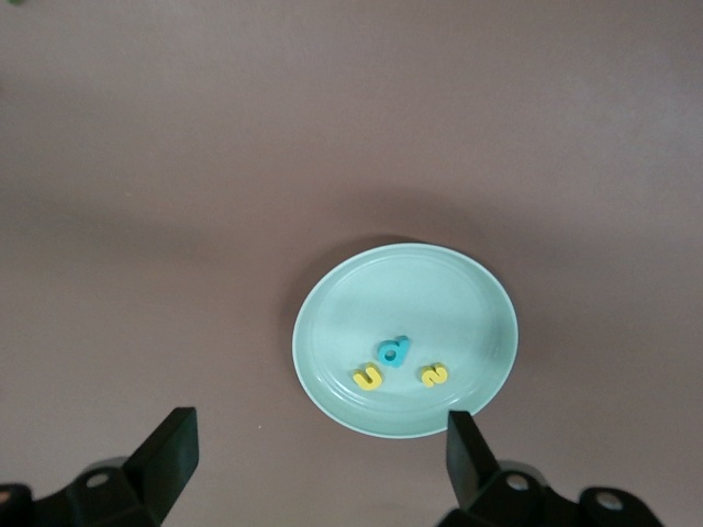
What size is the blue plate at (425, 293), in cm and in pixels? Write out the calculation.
Real span ≈ 19.6 cm
Edges: (293, 340), (516, 340)
Span in the image = 516 - 293 = 223 px
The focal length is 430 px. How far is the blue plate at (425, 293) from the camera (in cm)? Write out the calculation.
Depth = focal length · real span / span in the image = 430 · 19.6 / 223 = 37.8 cm
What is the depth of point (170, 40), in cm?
31.2
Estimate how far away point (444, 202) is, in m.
0.355
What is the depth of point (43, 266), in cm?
37.4
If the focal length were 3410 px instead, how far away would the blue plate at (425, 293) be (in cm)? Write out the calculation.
Depth = focal length · real span / span in the image = 3410 · 19.6 / 223 = 299.7 cm
